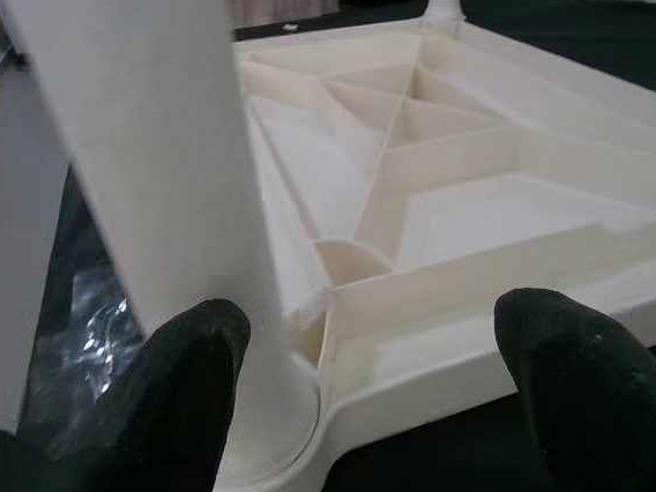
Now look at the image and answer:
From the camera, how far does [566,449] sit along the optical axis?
73mm

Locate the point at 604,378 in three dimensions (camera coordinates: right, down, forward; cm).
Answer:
(4.0, 1.9, 6.6)

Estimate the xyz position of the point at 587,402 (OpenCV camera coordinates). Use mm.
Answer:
(39, 23, 69)

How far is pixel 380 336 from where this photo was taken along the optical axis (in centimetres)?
18.6

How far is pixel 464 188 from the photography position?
0.302m

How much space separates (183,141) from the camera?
0.296ft

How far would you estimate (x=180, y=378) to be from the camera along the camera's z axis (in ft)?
0.232

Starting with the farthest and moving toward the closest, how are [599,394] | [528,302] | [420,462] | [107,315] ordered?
[107,315] → [420,462] → [528,302] → [599,394]

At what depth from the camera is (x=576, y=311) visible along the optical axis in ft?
0.265

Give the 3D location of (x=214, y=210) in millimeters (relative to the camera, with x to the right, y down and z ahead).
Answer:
(-24, -7, 100)

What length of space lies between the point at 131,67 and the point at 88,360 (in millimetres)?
200

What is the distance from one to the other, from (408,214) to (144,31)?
21.8 cm

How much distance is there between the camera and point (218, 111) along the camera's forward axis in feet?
0.303

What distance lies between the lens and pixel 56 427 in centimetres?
20.5

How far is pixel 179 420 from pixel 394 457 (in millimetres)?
126

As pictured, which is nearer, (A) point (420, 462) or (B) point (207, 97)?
(B) point (207, 97)

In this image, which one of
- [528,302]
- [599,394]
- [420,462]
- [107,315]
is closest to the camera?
[599,394]

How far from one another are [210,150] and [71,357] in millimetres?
198

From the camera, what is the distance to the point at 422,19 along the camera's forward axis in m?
0.573

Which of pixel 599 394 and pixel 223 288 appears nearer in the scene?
pixel 599 394
